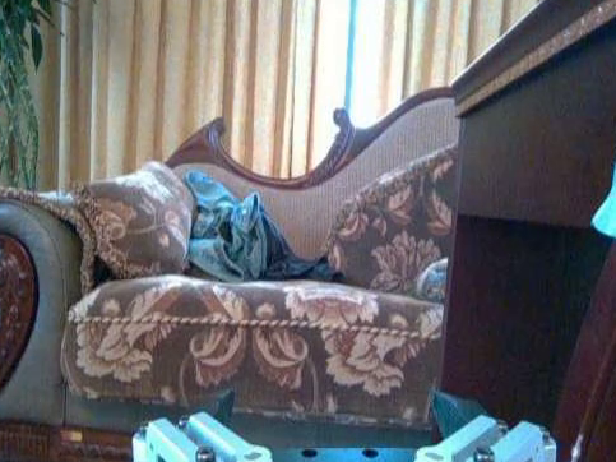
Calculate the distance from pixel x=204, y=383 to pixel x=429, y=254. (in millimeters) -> 945 mm
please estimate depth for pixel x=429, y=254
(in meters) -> 1.574 m
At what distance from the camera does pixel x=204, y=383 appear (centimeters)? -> 97.7 cm
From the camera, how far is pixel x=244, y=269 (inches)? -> 58.8 in
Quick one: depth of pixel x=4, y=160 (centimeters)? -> 198.0 cm
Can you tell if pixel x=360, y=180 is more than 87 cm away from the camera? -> yes
